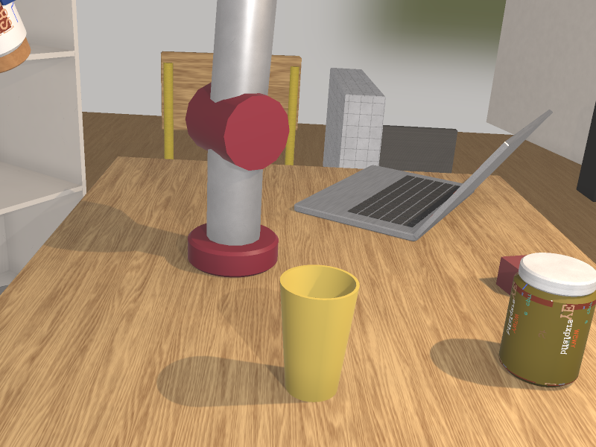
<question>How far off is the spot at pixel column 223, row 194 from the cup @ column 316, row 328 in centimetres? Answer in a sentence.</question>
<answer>That's roughly 30.5cm.</answer>
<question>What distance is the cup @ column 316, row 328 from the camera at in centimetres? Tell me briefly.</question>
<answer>56.9cm, roughly.</answer>
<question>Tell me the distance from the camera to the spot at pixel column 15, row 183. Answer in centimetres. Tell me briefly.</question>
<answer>Depth: 148.3cm.</answer>
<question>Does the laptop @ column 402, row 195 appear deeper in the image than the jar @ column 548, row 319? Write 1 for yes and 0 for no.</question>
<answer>1</answer>
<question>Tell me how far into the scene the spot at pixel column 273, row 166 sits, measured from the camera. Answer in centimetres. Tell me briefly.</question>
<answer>132.3cm from the camera.</answer>
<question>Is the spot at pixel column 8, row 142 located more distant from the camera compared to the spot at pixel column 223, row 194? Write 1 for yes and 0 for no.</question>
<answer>1</answer>
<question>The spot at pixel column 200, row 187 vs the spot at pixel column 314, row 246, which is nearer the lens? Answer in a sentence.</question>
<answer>The spot at pixel column 314, row 246 is the nearer one.</answer>
